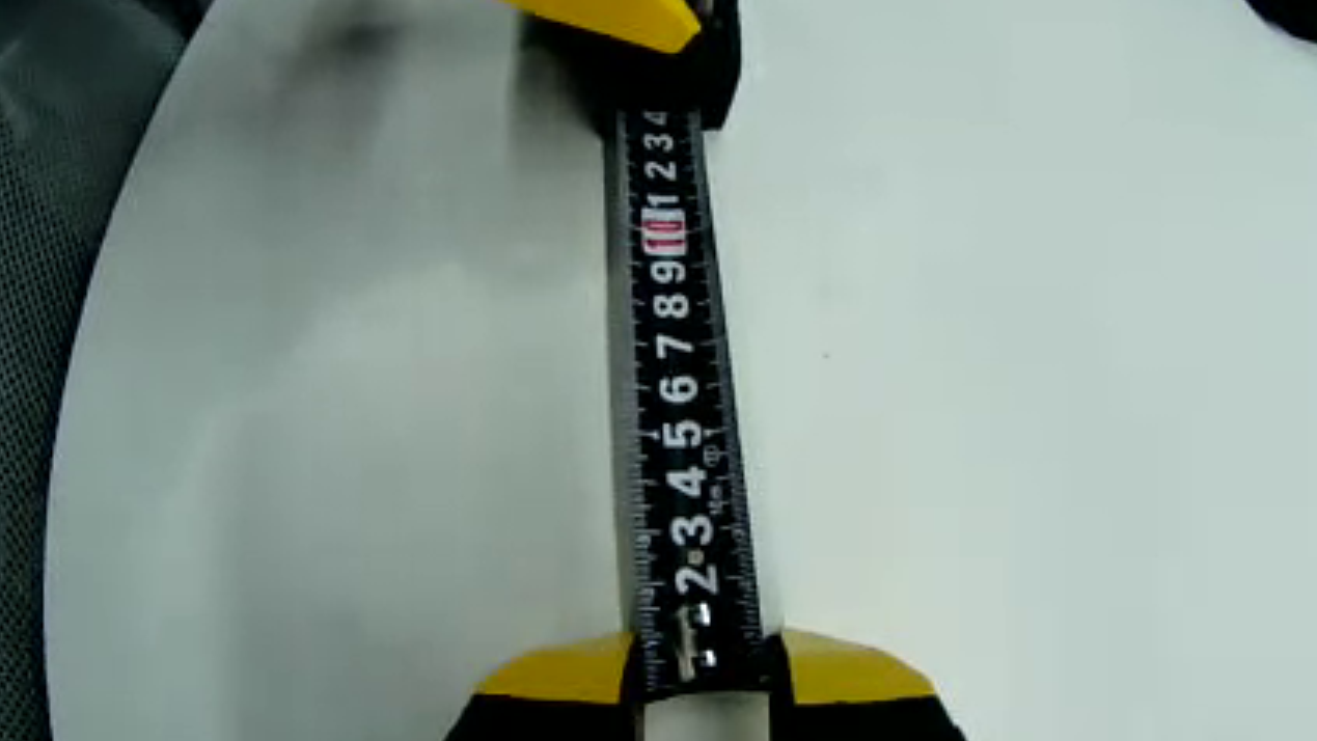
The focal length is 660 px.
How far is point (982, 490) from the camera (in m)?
0.138
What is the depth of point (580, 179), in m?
0.177
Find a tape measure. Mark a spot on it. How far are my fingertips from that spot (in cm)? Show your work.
Where the fingertips would meet: pixel (705, 628), depth ≈ 12.5 cm
Tape measure: pixel (683, 502), depth ≈ 12.5 cm
Ahead = object depth - fingertip depth = 12.5 - 12.5 = 0.0 cm
Right of the fingertips ≈ -0.4 cm
Down from the fingertips ≈ -2.8 cm
Total distance = √(ahead² + right² + down²) = √(0.0² + (-0.4)² + (-2.8)²) = 2.8 cm
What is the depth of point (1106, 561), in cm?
12.9
